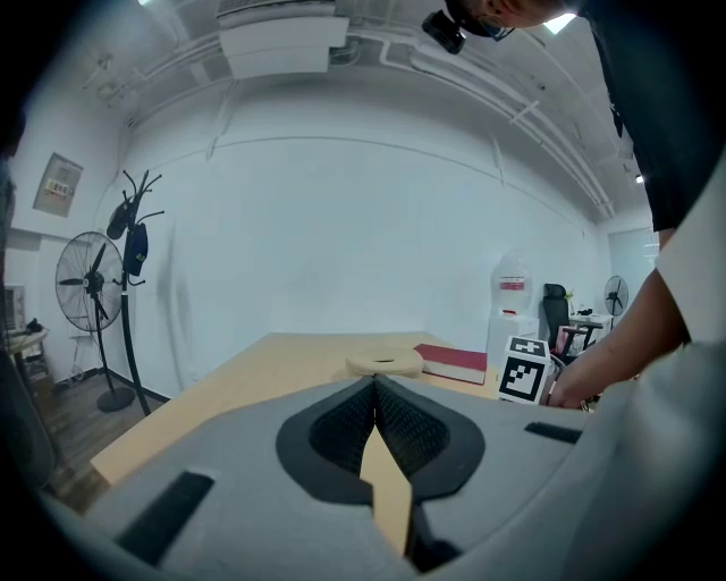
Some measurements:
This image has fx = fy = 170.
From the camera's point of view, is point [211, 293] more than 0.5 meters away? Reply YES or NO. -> YES
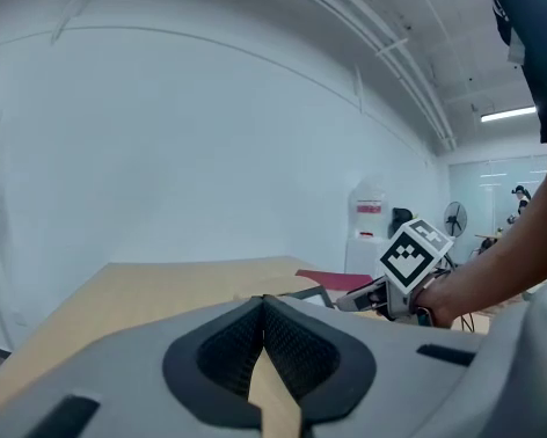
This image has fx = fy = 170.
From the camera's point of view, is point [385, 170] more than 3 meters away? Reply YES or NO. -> NO
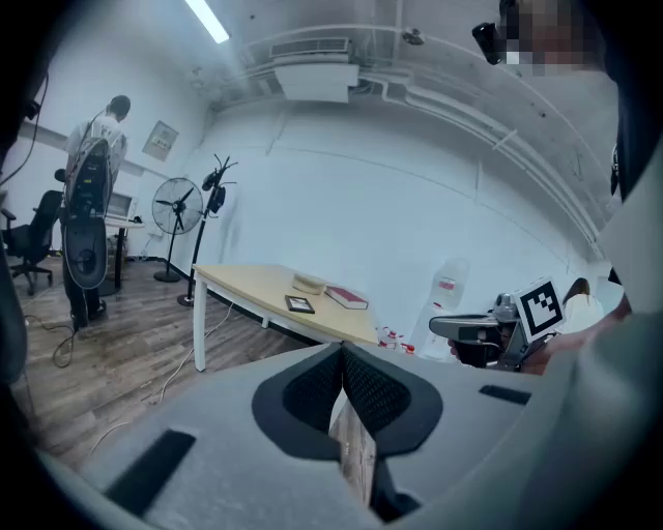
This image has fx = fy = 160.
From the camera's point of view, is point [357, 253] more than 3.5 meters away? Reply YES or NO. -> NO
